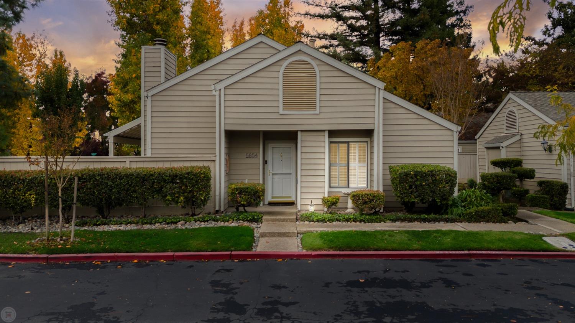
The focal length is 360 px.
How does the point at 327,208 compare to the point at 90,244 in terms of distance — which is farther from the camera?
the point at 327,208

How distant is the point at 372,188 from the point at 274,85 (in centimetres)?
462

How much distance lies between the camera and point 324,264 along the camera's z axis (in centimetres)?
715

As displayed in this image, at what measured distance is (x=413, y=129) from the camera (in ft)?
39.8

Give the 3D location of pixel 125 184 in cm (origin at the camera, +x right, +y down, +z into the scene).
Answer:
(-456, 64, 1018)

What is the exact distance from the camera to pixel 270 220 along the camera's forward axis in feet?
34.9

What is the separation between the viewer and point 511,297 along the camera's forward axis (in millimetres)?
5406

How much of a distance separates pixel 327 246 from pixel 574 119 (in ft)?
22.0

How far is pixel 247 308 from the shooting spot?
16.2 feet

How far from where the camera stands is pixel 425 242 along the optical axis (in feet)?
27.1

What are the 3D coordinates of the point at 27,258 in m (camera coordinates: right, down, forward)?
(-5.29, 1.97, 7.37)

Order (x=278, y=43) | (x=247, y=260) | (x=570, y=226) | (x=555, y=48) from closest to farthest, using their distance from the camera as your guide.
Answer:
1. (x=247, y=260)
2. (x=570, y=226)
3. (x=278, y=43)
4. (x=555, y=48)

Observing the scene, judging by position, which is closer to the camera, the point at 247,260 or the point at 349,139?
the point at 247,260

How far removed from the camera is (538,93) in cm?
1708

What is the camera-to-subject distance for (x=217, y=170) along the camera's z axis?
1163cm

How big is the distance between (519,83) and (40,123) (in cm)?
3151

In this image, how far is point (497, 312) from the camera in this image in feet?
15.9

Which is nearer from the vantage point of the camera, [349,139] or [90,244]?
[90,244]

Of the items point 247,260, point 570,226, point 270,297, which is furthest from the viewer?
point 570,226

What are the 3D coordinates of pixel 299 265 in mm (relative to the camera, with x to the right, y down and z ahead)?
(237, 2034, 7090)

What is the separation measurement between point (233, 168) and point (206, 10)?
62.7 feet

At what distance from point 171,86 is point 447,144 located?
962cm

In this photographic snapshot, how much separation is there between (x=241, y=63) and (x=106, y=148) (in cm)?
2417
